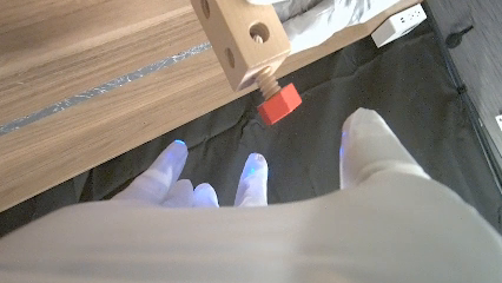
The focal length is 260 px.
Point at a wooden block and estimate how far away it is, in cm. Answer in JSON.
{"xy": [240, 24], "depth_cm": 13.2}
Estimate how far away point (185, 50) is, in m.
0.343
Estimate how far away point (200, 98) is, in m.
0.517
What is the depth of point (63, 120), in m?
0.337
